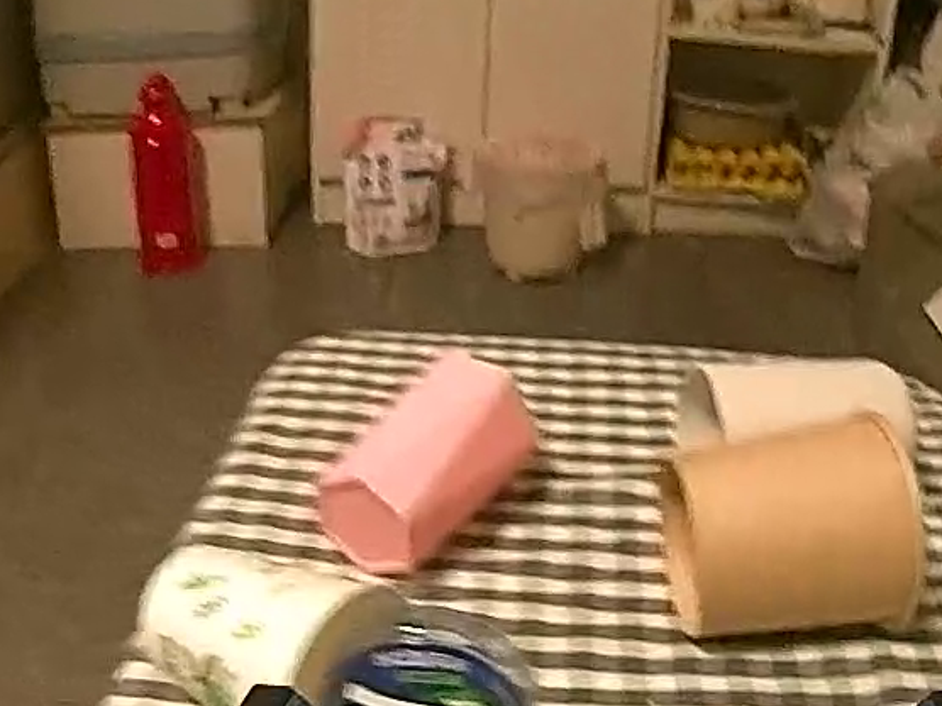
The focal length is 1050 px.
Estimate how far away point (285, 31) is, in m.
1.959
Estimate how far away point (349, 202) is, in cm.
199.1
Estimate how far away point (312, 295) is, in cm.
184.0
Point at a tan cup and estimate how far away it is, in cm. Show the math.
Location: (802, 527)
Opposite edges: (785, 434), (801, 630)
Size in pixels = sqrt((801 - 785)**2 + (630 - 434)**2) = 197 px
True size ~ 7.6 cm
Distance from the camera = focal length * true size / size in pixels = 1050 * 7.6 / 197 = 40.5 cm
